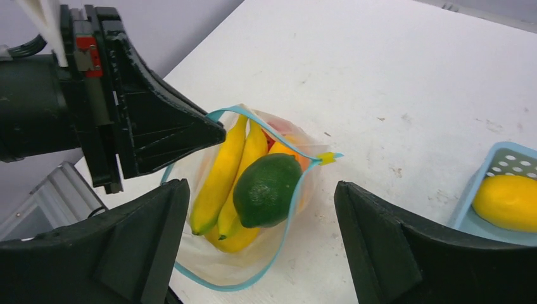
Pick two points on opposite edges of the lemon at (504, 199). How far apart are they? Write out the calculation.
Real span ≈ 6.2 cm
Edges: (504, 175), (504, 228)
Span in pixels = 228 - 175 = 53 px
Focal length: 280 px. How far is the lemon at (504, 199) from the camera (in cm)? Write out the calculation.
Distance = focal length × real span / span in pixels = 280 × 6.2 / 53 = 32.8 cm
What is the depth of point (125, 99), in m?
0.165
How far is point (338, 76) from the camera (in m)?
0.517
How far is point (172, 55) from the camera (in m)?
0.631
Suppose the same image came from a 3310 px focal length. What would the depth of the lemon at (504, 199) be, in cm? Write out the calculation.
Distance = focal length × real span / span in pixels = 3310 × 6.2 / 53 = 387.2 cm
